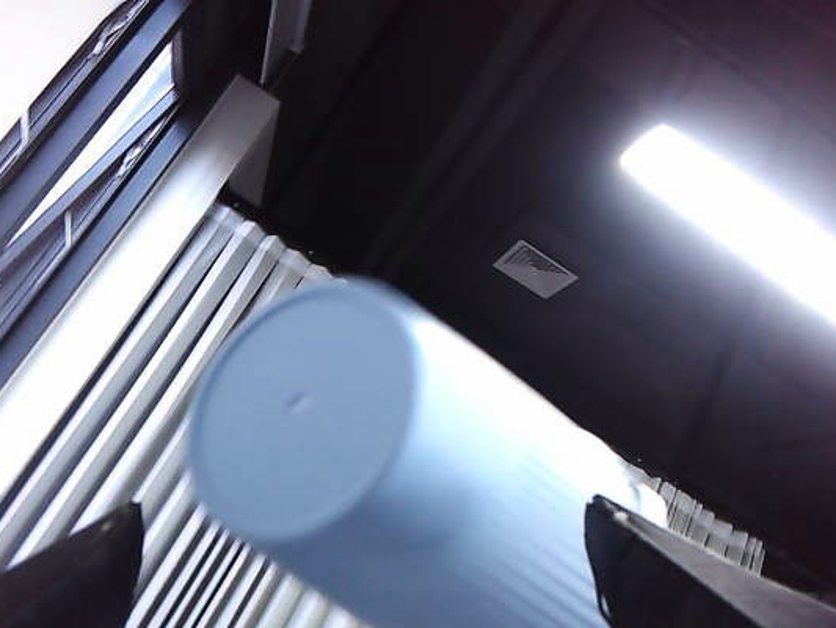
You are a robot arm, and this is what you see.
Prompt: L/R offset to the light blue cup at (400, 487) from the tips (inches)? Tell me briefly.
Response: About 0.3 in to the right, I think.

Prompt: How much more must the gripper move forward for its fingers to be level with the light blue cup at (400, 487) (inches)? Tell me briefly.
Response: Roughly 0.5 in ahead of the tips.

